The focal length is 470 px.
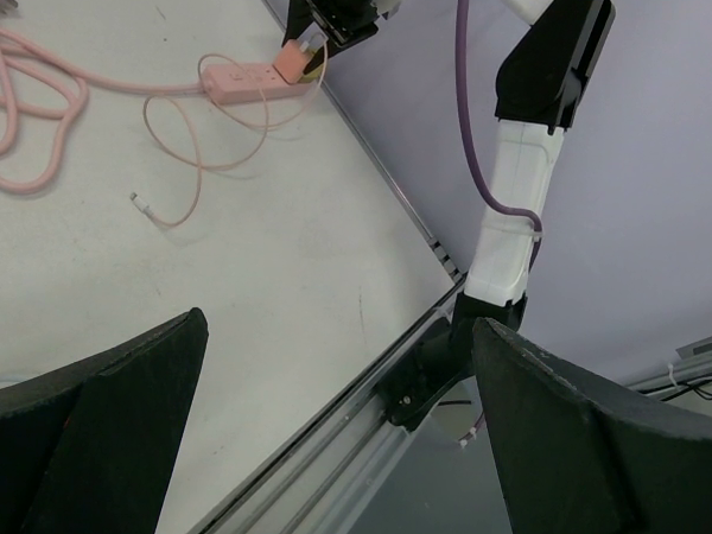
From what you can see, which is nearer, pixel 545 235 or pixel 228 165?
pixel 228 165

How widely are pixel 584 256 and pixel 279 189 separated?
48.8 centimetres

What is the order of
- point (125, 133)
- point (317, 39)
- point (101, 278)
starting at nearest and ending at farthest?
point (101, 278) < point (125, 133) < point (317, 39)

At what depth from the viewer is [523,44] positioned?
0.43 m

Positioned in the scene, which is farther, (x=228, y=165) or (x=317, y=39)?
(x=317, y=39)

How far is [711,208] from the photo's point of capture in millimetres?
627

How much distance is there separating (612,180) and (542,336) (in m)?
0.29

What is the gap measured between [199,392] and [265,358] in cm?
7.7

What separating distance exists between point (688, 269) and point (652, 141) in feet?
0.63

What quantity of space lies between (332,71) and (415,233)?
13.80 inches

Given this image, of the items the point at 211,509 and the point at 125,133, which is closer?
the point at 211,509

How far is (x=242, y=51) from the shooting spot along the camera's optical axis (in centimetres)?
68.8

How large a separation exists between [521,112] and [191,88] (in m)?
0.39

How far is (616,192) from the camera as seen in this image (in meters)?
0.68

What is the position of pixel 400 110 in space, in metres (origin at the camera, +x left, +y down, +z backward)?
(-0.078, -0.274, -0.817)

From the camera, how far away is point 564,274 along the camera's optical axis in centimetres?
75.9

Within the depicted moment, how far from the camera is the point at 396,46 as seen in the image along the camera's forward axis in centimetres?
78.3

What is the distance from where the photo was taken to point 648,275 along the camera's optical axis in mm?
694

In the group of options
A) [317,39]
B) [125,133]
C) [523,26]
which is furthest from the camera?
[523,26]

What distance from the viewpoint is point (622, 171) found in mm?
669

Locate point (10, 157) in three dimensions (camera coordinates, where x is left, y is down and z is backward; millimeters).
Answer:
(291, -92, -387)

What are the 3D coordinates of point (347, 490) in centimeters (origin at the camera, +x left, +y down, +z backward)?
(0.9, 22.0, -45.3)

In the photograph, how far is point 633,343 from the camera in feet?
2.41
